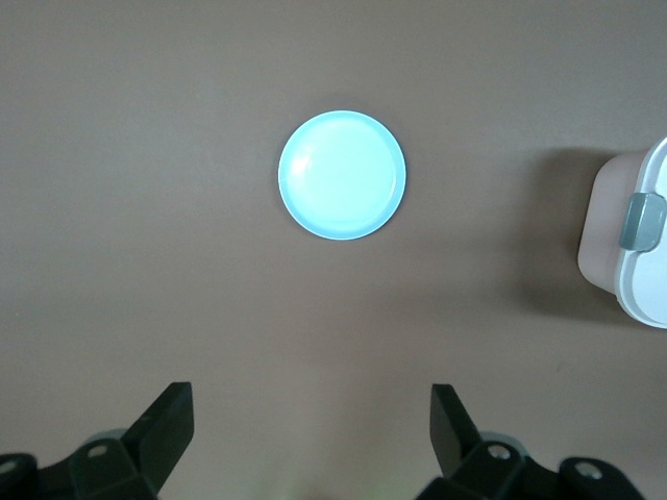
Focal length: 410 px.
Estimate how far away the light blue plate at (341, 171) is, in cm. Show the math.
True span ≈ 18.5 cm
Edges: (341, 110), (341, 239)
Span in the image = 239 − 110 = 129 px
Depth = focal length × true span ÷ span in the image = 410 × 18.5 ÷ 129 = 58.8 cm
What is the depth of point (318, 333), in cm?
64.5
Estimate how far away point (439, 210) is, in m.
0.609
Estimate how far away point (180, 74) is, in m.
0.589
